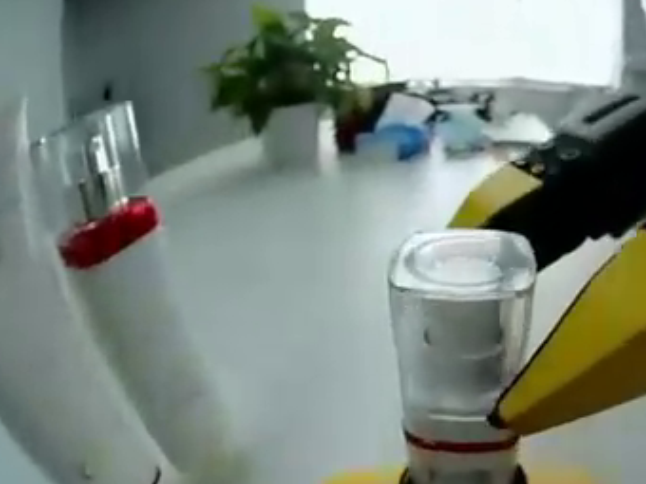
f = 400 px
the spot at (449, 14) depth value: 1.84m
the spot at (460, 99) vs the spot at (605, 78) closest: the spot at (460, 99)
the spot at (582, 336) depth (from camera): 0.06m
